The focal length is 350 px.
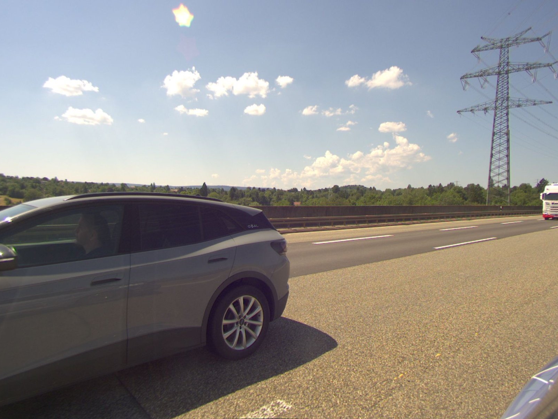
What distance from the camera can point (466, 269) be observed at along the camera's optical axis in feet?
27.2

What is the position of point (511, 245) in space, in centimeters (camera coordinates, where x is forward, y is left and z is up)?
(1320, -862, -129)

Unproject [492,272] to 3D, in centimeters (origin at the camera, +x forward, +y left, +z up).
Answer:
(811, -487, -138)

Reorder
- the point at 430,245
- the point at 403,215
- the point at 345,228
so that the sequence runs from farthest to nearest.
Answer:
the point at 403,215, the point at 345,228, the point at 430,245

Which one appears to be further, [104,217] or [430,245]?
[430,245]

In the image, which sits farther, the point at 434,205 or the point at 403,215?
the point at 434,205

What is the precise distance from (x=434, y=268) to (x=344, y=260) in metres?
2.25

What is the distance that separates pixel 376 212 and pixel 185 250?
24.6 meters

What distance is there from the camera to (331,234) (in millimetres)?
18097

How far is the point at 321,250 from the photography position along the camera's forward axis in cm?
1146

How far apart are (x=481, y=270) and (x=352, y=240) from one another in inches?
267

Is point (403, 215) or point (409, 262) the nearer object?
point (409, 262)

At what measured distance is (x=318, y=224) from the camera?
23.0 meters

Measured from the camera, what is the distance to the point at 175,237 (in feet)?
10.1

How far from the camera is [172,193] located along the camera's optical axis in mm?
3874

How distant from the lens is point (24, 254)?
2330 millimetres

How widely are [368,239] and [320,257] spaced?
6000 mm

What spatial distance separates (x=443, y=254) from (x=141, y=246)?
9.92 meters

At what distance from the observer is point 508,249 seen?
12120 millimetres

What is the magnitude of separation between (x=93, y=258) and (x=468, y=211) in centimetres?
3947

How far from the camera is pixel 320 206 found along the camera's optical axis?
23.1 m

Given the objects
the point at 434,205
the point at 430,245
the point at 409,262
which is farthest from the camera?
the point at 434,205

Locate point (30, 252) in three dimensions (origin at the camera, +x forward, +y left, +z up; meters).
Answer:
(2.39, 1.76, -0.29)
